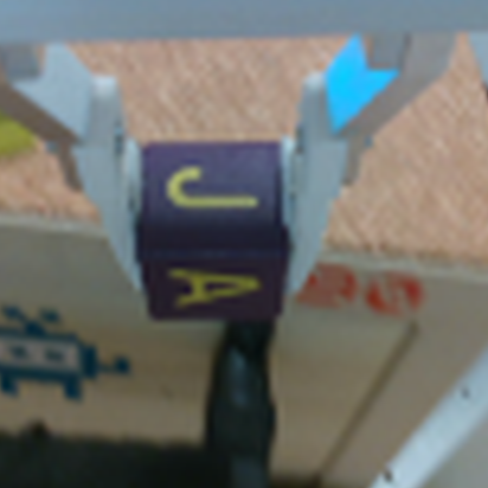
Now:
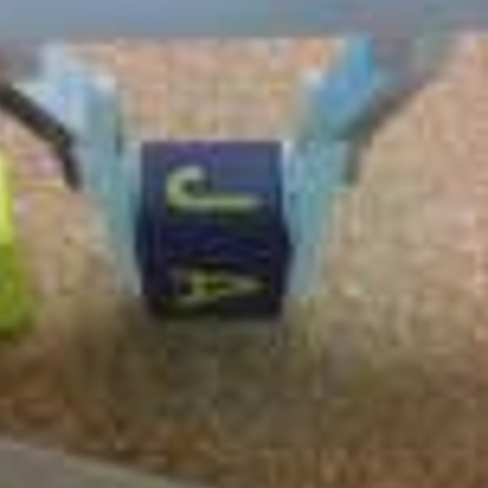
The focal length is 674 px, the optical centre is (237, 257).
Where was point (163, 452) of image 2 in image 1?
hidden
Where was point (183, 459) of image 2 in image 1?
hidden
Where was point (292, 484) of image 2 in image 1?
hidden
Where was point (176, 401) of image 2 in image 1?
hidden
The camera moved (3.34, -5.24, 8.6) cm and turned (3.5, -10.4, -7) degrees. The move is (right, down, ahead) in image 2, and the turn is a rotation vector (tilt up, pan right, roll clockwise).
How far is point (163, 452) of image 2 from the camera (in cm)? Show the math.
Same point in image 1: hidden, so can't triangulate
Estimated depth ≈ 17.3 cm
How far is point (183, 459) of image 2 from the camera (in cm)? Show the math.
Same point in image 1: hidden, so can't triangulate
Estimated depth ≈ 17.3 cm
